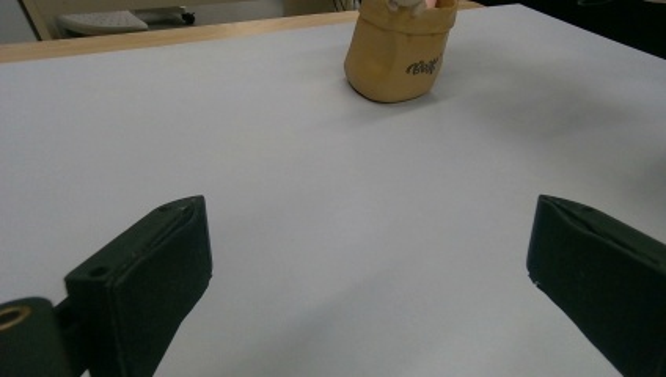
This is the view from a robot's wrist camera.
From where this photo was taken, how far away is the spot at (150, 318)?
6.5 cm
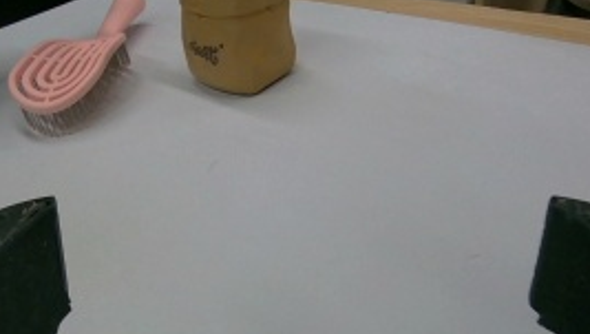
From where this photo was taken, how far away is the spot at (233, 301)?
20.0 cm
